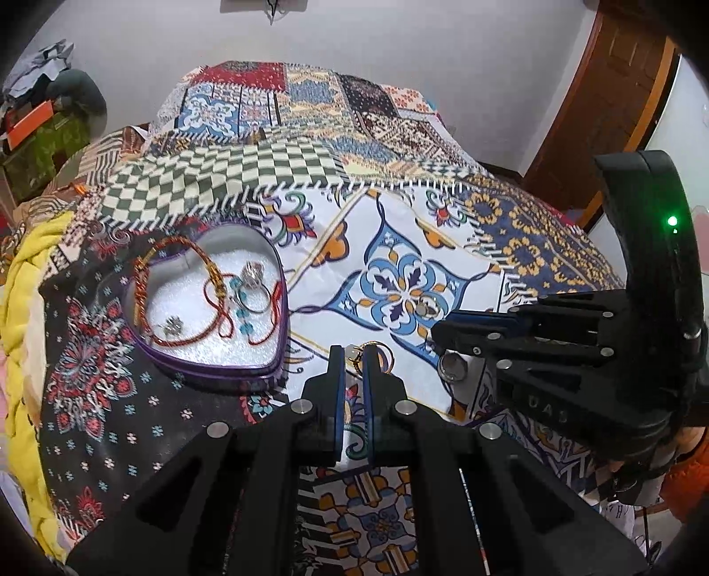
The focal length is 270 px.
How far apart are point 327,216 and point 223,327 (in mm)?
111

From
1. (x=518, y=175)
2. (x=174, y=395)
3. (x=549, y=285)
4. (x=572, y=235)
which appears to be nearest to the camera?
(x=174, y=395)

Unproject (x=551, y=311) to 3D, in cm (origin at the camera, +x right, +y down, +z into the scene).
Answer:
(11.4, 1.5, 12.9)

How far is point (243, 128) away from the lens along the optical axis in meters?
0.428

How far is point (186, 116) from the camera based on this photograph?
362 mm

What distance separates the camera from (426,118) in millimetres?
632

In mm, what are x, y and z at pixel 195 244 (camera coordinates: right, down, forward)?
(-93, -24, 137)

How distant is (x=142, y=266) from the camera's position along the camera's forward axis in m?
0.120

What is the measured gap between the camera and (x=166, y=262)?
0.132 metres

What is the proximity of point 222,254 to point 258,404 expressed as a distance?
92 mm

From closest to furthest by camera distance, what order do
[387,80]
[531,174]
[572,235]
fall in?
[572,235]
[387,80]
[531,174]

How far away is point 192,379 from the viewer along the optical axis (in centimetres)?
12.2

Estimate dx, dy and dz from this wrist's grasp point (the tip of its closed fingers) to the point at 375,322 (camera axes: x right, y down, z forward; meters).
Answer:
(0.013, -0.010, 0.047)

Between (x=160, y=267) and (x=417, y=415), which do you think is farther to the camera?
(x=160, y=267)

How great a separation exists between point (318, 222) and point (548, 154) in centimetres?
219.3

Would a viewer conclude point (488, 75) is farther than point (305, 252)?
Yes

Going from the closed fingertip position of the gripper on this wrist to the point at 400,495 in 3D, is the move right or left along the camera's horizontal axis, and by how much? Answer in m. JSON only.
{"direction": "right", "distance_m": 0.023}

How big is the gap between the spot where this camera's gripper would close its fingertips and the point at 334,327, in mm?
42

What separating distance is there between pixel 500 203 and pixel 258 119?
0.473 m

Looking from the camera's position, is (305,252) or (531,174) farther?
(531,174)

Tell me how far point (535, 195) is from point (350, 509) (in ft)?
7.518

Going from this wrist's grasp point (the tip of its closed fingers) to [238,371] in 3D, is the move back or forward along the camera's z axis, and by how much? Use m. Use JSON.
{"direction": "back", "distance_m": 0.020}

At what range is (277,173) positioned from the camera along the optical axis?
0.213 m

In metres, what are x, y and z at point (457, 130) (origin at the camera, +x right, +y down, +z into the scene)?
(0.694, -1.061, 1.549)

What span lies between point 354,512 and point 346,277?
15.0cm

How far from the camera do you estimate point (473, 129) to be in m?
1.553

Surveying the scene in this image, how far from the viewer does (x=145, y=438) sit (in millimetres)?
93
